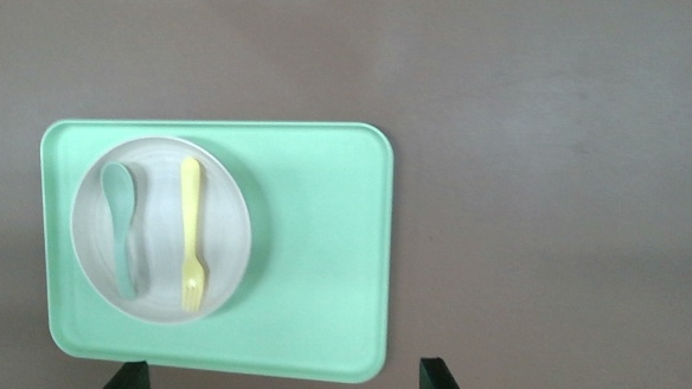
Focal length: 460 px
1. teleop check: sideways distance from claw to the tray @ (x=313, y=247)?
right by 11 millimeters
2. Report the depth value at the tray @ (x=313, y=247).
472 millimeters
